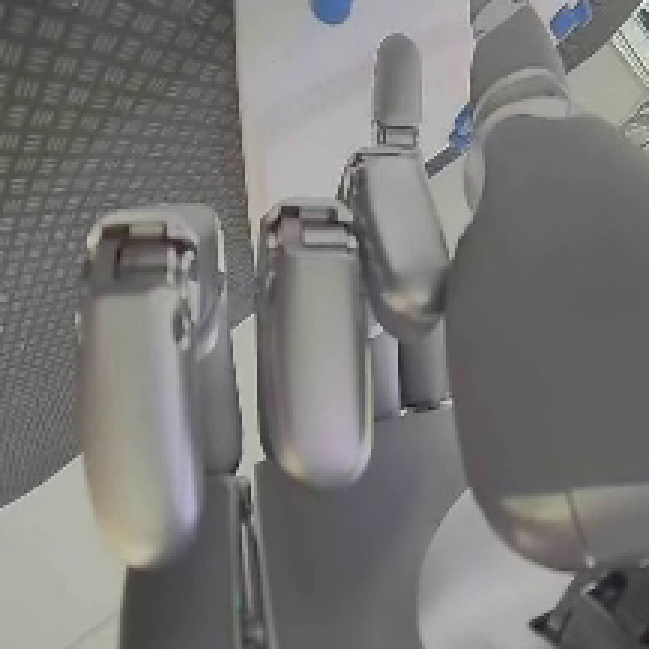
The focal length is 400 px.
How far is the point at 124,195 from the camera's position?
0.532ft

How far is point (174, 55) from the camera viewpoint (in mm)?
118

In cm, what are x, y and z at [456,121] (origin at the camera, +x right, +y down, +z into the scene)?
(12.4, -15.6, 35.3)

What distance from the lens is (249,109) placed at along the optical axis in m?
0.164

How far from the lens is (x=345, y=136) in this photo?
0.763 ft

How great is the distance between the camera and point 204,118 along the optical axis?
15.5 cm

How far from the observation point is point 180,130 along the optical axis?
0.152 meters

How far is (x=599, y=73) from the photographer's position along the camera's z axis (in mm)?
894

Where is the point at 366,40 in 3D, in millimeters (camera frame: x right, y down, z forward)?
(14, -100, 160)

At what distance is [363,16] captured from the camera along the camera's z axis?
145mm

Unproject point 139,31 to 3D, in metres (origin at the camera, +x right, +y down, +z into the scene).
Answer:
(-0.059, -0.062, 0.102)

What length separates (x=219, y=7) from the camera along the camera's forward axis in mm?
111
